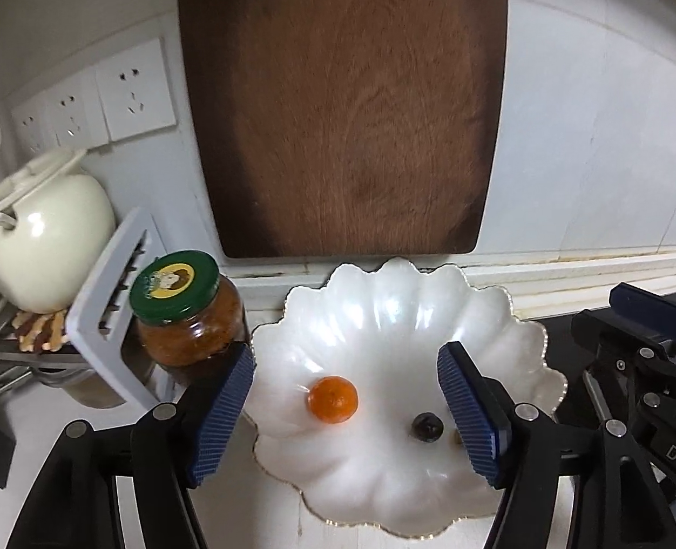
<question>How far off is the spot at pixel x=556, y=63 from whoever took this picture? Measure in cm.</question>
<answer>22.2</answer>
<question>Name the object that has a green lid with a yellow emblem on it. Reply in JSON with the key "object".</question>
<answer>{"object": "glass jar"}</answer>
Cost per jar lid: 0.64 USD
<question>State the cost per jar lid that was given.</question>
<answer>The cost per jar lid is 0.64 USD.</answer>
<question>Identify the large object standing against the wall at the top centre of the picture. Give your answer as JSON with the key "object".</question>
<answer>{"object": "wooden cutting board"}</answer>
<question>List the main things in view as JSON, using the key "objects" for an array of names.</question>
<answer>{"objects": ["cutting board", "scalloped bowl", "small round orange item", "small dark round item", "glass jar", "cream-coloured pot", "white rack", "wall sockets", "gripper fingers"]}</answer>
